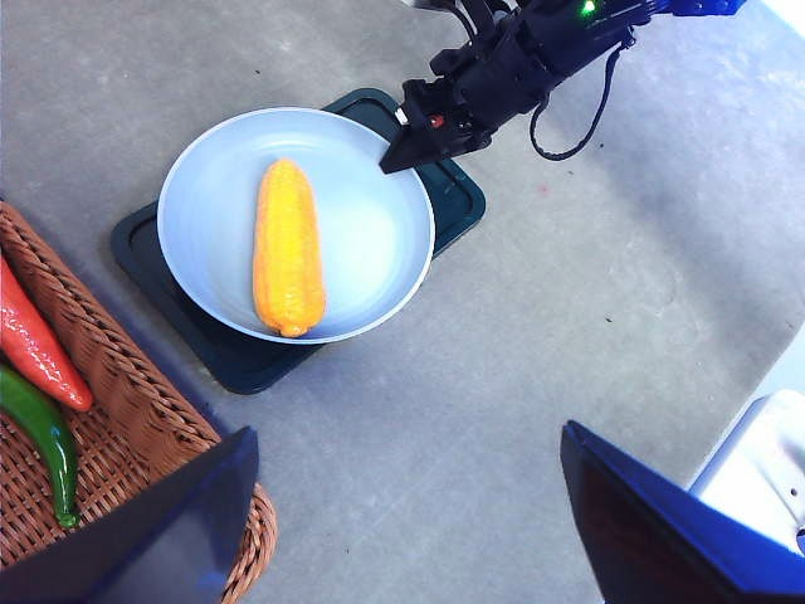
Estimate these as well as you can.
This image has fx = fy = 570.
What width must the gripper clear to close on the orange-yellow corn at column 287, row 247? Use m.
0.046 metres.

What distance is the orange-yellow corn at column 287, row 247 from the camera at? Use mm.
396 millimetres.

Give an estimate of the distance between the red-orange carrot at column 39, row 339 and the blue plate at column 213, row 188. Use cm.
16.3 centimetres.

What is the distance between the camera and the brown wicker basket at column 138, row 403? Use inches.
13.1 inches.

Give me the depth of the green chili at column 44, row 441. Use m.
0.331 metres.

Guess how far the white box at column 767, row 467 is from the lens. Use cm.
46.5 centimetres.

